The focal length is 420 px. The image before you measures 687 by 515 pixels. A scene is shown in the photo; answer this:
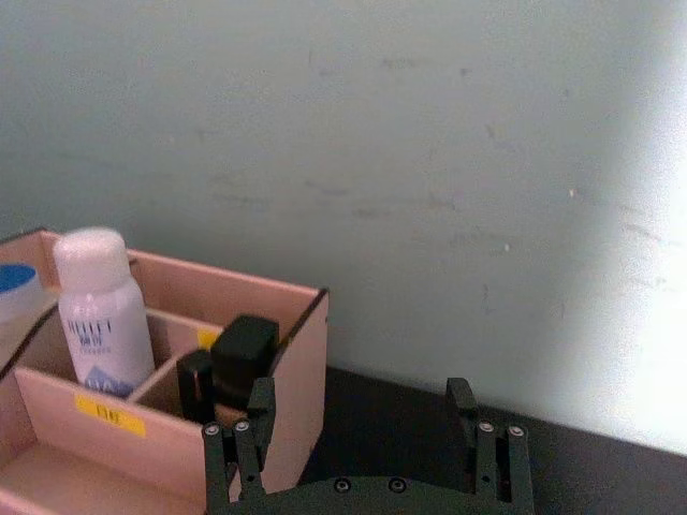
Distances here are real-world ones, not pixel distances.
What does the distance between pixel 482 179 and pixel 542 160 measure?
4.5 cm

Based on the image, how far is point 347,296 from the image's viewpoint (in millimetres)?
413

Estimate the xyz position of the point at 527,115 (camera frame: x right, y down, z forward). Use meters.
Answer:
(0.136, -0.103, 0.305)

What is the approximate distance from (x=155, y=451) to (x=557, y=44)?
0.362m

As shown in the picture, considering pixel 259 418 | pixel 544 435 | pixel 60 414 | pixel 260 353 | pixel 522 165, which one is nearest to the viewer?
pixel 259 418

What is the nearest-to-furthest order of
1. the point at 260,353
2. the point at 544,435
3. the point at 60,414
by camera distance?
the point at 260,353
the point at 60,414
the point at 544,435

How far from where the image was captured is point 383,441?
352mm

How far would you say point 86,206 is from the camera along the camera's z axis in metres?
0.469

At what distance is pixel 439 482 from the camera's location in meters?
0.320

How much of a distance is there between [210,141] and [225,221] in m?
0.078

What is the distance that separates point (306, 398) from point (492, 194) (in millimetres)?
211

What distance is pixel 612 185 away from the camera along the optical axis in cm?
30.6

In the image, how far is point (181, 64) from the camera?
1.205ft

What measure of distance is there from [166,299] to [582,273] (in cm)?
34.0

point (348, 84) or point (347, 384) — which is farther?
point (347, 384)

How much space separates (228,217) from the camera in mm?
418

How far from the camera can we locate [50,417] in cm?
26.6

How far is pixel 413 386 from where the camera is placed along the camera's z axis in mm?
433

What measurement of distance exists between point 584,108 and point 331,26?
7.61 inches

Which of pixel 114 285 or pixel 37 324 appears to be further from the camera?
pixel 37 324

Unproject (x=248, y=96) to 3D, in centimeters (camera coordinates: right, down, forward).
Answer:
(-7.9, -13.9, 36.1)

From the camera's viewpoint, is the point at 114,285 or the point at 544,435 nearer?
the point at 114,285

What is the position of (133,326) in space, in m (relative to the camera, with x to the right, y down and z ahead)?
(-0.123, 0.041, 0.250)
